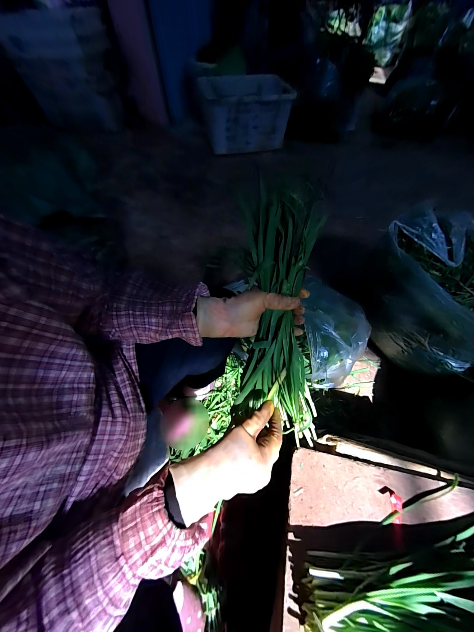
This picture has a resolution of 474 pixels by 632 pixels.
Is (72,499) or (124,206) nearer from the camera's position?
(72,499)

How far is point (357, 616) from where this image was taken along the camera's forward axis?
0.774 feet

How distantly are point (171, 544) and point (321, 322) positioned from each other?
0.593 metres

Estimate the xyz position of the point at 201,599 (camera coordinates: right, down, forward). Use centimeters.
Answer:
(-8.4, 66.4, 49.1)

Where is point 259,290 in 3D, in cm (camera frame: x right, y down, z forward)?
(3.5, -4.0, 32.8)

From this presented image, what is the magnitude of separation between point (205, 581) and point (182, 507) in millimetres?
489

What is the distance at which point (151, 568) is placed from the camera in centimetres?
21.8

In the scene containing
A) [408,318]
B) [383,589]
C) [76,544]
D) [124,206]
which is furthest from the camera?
[124,206]

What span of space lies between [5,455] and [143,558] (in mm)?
177

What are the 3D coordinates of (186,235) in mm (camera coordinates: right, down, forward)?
(-299, -476, 1241)

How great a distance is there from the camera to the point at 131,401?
339 millimetres

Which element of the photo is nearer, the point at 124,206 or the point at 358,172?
the point at 124,206

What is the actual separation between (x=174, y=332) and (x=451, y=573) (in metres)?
0.482

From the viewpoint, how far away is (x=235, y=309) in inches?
12.33

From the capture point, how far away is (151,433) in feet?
1.426

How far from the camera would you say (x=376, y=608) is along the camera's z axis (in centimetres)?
23.8

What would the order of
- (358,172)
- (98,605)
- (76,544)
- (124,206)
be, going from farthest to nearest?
(358,172)
(124,206)
(76,544)
(98,605)

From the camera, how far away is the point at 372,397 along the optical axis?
29.92 inches

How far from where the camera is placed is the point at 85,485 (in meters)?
0.270

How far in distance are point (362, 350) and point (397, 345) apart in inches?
6.29

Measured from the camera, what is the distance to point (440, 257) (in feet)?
2.012

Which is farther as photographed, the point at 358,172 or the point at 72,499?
the point at 358,172

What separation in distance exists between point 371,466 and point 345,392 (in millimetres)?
440
